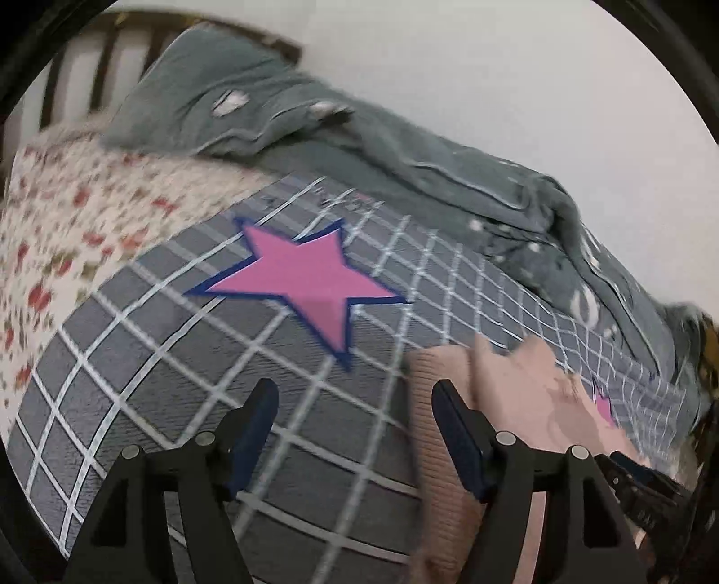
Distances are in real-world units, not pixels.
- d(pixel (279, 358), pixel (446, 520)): 129mm
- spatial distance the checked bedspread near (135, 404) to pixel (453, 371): 195mm
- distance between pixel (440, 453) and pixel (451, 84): 907mm
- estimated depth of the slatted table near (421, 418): slatted table not visible
